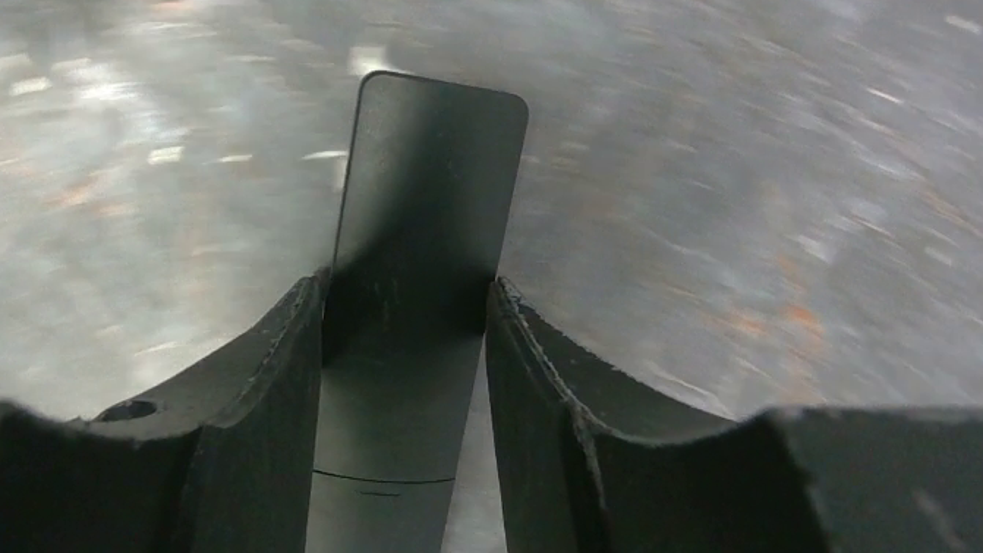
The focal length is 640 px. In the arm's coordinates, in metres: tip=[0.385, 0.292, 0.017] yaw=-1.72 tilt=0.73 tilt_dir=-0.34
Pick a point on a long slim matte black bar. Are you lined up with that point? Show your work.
Long slim matte black bar: pixel (440, 131)
Where the gripper would land if lowered straight down: (406, 289)
Error right in the picture ≈ 0.008 m
Error up in the picture ≈ 0.037 m
Picture right, in the arm's axes = (cos(yaw), sin(yaw)) = (cos(-1.72), sin(-1.72)) = (-0.149, -0.989)
Picture up, in the arm's axes = (-sin(yaw), cos(yaw)) = (0.989, -0.149)
Move = error right × picture right + error up × picture up = 0.008 × (-0.149, -0.989) + 0.037 × (0.989, -0.149) = (0.035, -0.013) m
Target = tip + move = (0.385, 0.292) + (0.035, -0.013) = (0.420, 0.279) m
Length of the move = √(0.035² + (-0.013)²) = 0.037 m
Lined up (within 0.02 m)? 0.037 ≥ 0.02, so no
